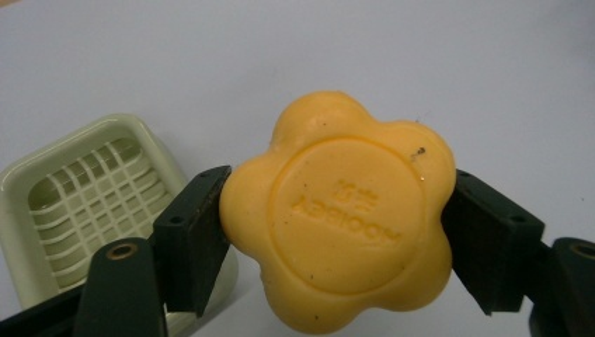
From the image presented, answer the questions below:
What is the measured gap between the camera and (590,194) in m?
0.194

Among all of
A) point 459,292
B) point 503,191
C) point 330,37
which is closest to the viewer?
point 459,292

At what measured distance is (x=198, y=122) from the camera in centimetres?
21.5

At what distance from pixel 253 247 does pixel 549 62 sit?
0.948 feet

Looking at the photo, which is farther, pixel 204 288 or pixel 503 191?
pixel 503 191

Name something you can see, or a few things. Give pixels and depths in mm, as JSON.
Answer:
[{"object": "flower-shaped orange soap bar", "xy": [340, 216], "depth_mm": 69}, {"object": "pale green soap dish", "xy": [84, 204], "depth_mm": 172}]

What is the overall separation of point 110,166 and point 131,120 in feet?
0.105

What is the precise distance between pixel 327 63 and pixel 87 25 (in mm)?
205

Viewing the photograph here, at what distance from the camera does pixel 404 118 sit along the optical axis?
217 millimetres

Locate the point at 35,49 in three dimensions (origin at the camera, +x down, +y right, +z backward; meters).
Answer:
(-0.096, -0.211, -0.244)

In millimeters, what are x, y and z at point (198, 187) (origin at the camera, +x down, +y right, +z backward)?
(5, -27, -82)

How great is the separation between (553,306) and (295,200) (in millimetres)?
57

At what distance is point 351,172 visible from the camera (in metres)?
0.068

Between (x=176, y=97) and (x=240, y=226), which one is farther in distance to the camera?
(x=176, y=97)

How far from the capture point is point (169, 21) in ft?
0.845

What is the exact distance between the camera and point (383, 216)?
0.224 ft

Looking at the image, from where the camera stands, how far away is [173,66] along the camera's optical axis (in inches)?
9.32

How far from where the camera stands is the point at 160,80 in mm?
230
